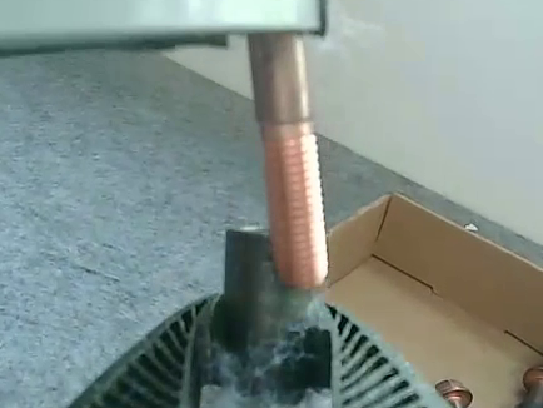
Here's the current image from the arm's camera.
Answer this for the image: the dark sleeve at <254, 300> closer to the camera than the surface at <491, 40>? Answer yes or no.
yes

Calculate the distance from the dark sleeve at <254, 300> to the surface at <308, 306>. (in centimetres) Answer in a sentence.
Between the dark sleeve at <254, 300> and the surface at <308, 306>, the distance is 1.1 cm.

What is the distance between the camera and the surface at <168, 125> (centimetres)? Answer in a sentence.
From the viewpoint of this photo, the surface at <168, 125> is 53.0 cm away.

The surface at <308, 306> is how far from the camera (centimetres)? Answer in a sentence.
In this image, the depth of the surface at <308, 306> is roughly 11.0 cm.

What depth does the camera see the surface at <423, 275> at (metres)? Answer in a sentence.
From the lens, the surface at <423, 275> is about 0.371 m away.

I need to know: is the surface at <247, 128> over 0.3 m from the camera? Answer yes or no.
yes

